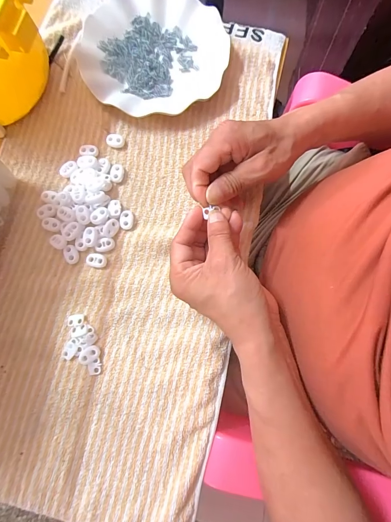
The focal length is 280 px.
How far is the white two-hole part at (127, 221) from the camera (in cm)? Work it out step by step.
Endpoints: (126, 210), (126, 230)
Physical span ≈ 2.4 cm
Span in the image = 230 − 210 = 20 px
Distance from the camera = focal length × physical span / span in the image = 280 × 2.4 / 20 = 33.6 cm
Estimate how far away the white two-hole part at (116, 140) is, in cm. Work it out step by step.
Endpoints: (105, 141), (125, 141)
Physical span ≈ 2.3 cm
Span in the image = 125 − 105 = 20 px
Distance from the camera = focal length × physical span / span in the image = 280 × 2.3 / 20 = 32.2 cm
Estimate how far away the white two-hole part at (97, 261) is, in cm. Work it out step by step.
Endpoints: (85, 260), (107, 260)
Physical span ≈ 2.4 cm
Span in the image = 107 − 85 = 22 px
Distance from the camera = focal length × physical span / span in the image = 280 × 2.4 / 22 = 30.5 cm
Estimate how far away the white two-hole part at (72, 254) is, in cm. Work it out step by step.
Endpoints: (71, 244), (71, 264)
Physical span ≈ 2.2 cm
Span in the image = 264 − 244 = 20 px
Distance from the camera = focal length × physical span / span in the image = 280 × 2.2 / 20 = 30.8 cm
